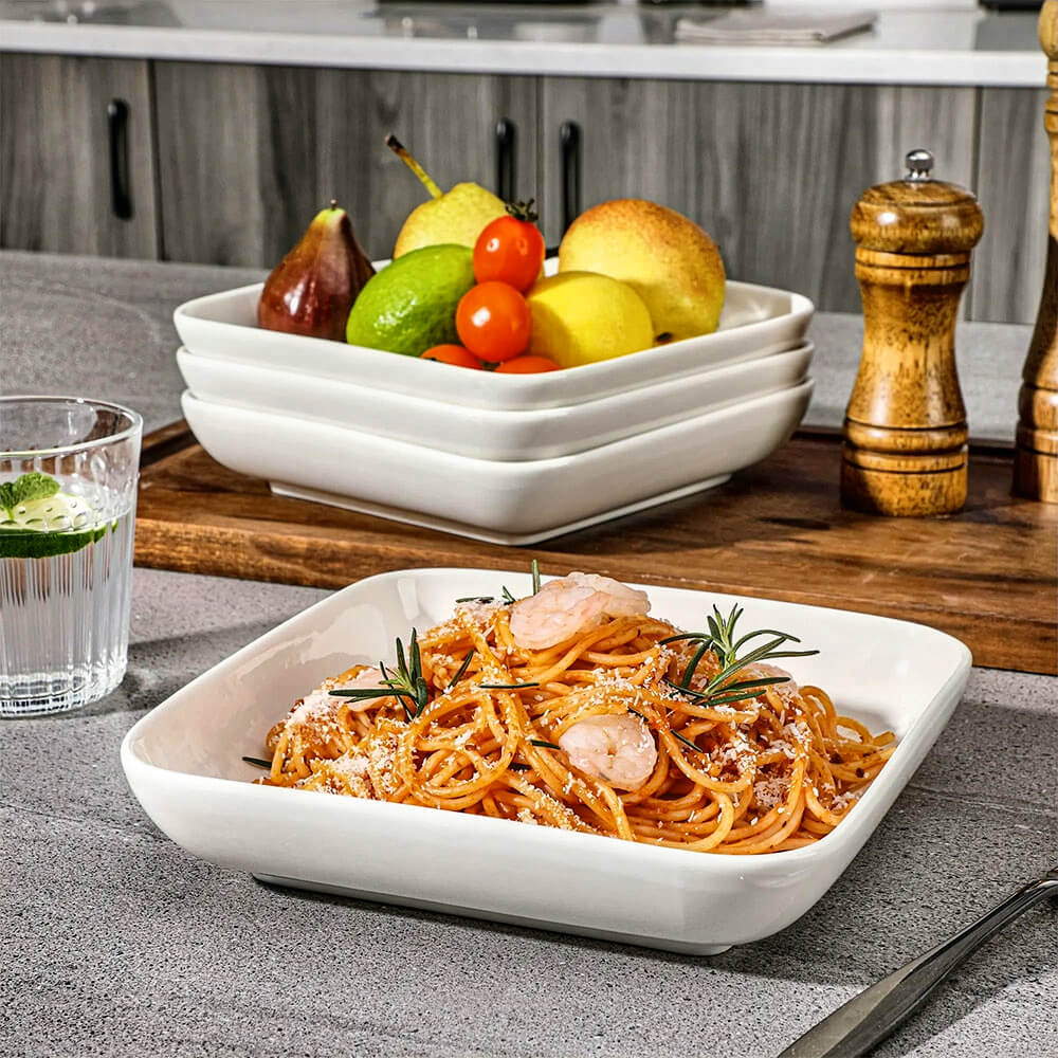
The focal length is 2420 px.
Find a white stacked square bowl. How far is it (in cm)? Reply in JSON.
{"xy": [491, 420], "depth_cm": 91.9}
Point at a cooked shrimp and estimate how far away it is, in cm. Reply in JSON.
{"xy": [572, 608], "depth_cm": 73.1}
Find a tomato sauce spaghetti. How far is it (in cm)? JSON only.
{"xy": [586, 727], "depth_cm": 69.6}
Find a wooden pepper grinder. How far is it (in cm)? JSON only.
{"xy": [908, 347], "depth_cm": 97.6}
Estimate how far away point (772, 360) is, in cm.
100.6
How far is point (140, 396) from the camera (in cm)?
123.7
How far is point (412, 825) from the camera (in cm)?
66.3
